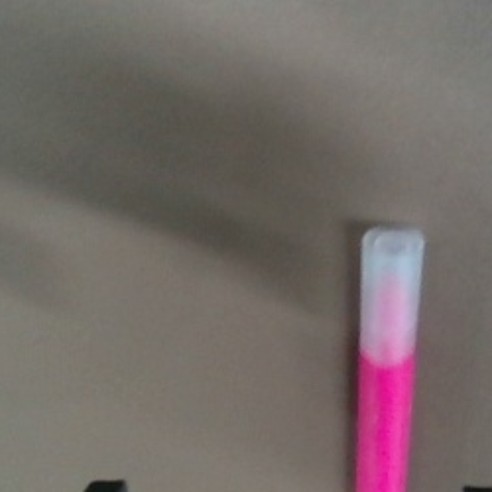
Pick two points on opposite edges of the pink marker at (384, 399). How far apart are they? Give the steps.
Real size ≈ 1.6 cm
Edge pixels: (357, 398), (412, 401)
Apparent size = √((412 - 357)² + (401 - 398)²) = 55 px
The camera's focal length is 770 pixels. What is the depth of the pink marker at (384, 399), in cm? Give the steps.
Depth = focal length · real size / apparent size = 770 · 1.6 / 55 = 22.4 cm
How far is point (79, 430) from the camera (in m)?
0.24
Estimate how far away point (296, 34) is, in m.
0.17
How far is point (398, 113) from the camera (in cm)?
17.6
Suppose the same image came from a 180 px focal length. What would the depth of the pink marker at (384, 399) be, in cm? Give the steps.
Depth = focal length · real size / apparent size = 180 · 1.6 / 55 = 5.2 cm
